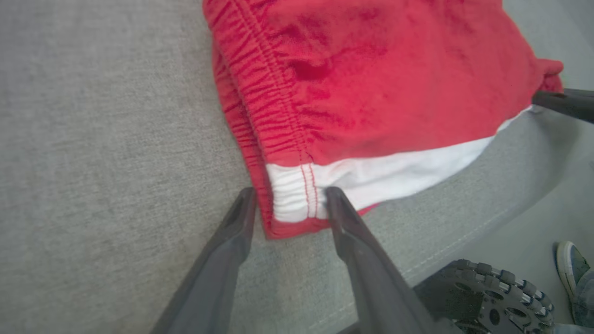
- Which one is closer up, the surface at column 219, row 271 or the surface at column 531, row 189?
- The surface at column 219, row 271.
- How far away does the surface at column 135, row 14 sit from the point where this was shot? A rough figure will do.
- 105 millimeters.
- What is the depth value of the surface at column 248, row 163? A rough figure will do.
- 106 millimeters.
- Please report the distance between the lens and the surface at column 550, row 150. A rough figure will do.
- 207 millimeters.
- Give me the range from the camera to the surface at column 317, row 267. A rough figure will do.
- 112 millimeters.
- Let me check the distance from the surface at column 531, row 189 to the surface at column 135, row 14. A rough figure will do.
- 307 millimeters.
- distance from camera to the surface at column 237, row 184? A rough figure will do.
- 105 millimeters.
